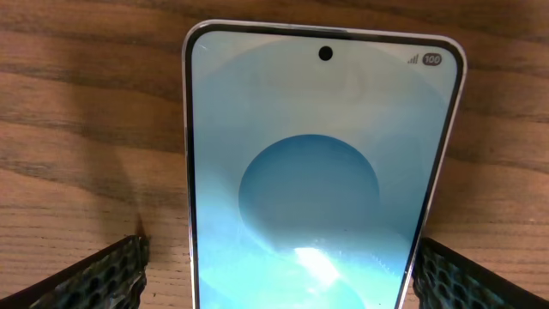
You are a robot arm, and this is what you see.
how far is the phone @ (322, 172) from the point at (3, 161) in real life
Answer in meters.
0.10 meters

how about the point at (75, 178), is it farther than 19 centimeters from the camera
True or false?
false

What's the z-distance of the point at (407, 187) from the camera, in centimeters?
8 centimeters

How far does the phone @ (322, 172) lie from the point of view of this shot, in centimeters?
8 centimeters

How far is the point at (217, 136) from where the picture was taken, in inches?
3 inches

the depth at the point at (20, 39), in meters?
0.07 meters

